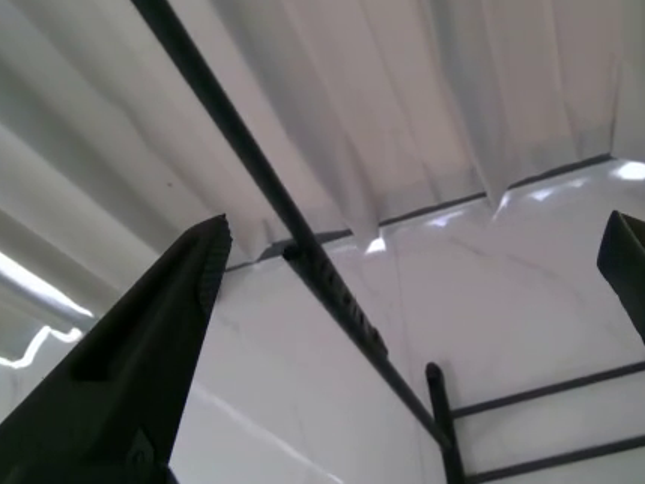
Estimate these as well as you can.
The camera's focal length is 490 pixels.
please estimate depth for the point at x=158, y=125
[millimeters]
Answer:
1262 mm
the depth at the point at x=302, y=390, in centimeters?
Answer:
127.8 cm
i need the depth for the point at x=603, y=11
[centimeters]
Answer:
105.1 cm
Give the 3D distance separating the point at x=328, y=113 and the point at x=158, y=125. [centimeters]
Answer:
42.2 cm
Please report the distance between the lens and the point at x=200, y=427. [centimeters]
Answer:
133.9 cm
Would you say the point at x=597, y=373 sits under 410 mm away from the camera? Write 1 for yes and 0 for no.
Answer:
0
